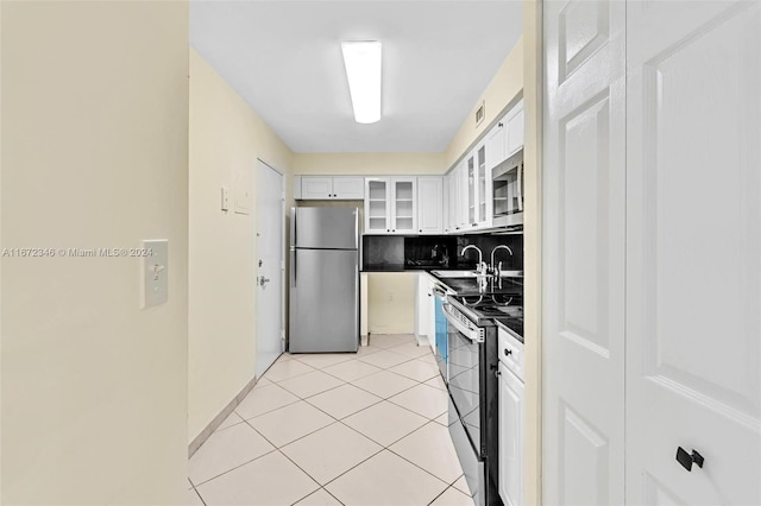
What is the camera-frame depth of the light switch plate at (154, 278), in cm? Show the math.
Edges: (154, 239), (154, 306)
Physical size across the line of sight ≈ 13.1 cm
Size in pixels = 306 - 239 = 67 px
Focal length ≈ 370 px
Distance = focal length · physical size / size in pixels = 370 · 13.1 / 67 = 72.3 cm
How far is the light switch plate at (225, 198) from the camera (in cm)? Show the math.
Edges: (224, 187), (224, 211)
Physical size across the line of sight ≈ 17.8 cm
Size in pixels = 211 - 187 = 24 px
Distance = focal length · physical size / size in pixels = 370 · 17.8 / 24 = 274.4 cm
